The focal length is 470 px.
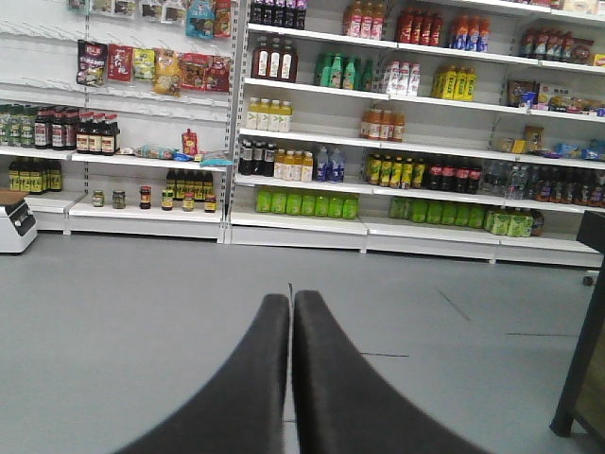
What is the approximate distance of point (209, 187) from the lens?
2866 mm

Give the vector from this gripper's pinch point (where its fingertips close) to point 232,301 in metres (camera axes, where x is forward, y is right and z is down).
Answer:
(2.054, -0.280, 0.407)

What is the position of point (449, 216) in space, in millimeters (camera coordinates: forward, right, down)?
(3127, 1048, 59)

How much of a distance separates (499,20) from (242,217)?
2058 mm

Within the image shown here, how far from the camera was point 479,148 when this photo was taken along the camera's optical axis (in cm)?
311.5

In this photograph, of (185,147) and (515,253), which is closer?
(185,147)

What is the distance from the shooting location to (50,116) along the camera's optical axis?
2.687 meters

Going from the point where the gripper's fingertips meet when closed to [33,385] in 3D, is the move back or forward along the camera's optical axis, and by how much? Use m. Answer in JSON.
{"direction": "forward", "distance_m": 1.332}

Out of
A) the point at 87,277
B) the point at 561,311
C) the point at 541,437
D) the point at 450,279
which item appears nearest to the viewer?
the point at 541,437

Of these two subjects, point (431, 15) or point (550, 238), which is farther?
point (550, 238)

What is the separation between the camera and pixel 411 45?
274.4 centimetres

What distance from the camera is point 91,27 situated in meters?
2.772

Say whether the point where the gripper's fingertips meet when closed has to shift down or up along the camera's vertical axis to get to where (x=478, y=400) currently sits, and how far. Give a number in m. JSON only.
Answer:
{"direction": "down", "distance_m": 0.641}

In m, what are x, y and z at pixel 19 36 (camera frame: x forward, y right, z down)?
(2.725, -1.579, -0.990)

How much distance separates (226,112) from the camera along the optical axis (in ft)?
9.406

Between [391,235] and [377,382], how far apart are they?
9.569 ft

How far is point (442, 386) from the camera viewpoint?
1.690 meters

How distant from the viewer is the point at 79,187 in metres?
3.014

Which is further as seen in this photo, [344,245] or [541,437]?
[344,245]

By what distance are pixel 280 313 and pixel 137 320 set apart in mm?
2003

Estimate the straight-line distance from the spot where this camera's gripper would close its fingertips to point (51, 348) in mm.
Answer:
1794

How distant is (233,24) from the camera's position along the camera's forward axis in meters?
2.852

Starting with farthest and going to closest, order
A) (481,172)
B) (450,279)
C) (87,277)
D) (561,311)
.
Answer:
1. (481,172)
2. (450,279)
3. (561,311)
4. (87,277)

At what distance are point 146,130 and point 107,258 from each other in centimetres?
84.8

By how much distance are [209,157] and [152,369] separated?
1.426m

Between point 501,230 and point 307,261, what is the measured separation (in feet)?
4.384

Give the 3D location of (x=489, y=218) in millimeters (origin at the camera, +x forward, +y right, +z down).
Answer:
(3093, 1295, 71)
